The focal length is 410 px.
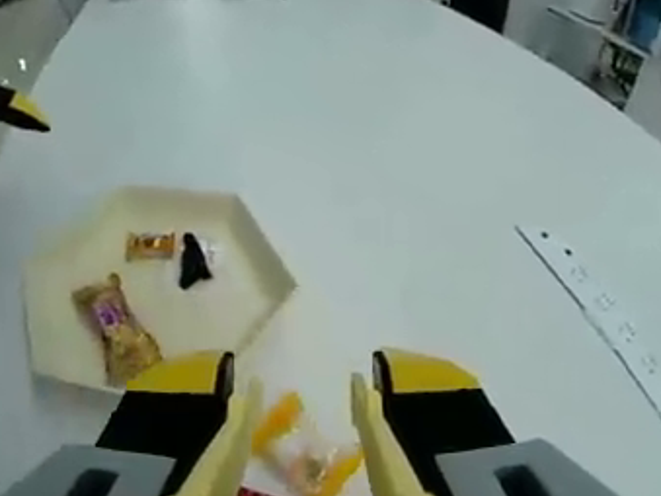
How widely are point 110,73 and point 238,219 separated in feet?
1.463

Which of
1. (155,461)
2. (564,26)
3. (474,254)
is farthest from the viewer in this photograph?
(564,26)

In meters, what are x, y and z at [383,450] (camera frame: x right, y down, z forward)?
(0.011, 0.040, 0.075)

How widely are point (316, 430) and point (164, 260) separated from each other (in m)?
0.184

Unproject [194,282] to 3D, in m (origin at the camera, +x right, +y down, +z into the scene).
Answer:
(-0.108, 0.030, 0.316)

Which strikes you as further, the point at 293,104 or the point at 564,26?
the point at 564,26

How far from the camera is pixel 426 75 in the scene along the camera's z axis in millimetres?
708

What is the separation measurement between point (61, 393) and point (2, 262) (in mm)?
154

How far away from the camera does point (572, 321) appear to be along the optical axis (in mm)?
341

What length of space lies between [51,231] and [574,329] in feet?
1.644

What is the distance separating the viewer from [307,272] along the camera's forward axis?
0.351 meters

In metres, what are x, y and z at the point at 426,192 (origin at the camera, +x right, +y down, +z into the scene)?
(0.108, -0.060, 0.452)

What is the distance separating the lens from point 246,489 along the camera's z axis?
0.213 m

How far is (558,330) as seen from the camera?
1.090ft

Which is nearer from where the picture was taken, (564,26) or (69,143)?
(69,143)

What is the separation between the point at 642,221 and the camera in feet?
1.526

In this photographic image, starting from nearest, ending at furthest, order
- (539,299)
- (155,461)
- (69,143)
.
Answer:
(155,461), (539,299), (69,143)

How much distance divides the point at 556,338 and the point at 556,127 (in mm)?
463

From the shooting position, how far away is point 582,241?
0.422 m

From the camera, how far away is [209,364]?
0.096 m

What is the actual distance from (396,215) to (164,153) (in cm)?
27.1

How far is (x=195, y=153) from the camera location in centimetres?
44.9

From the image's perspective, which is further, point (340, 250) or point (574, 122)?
point (574, 122)
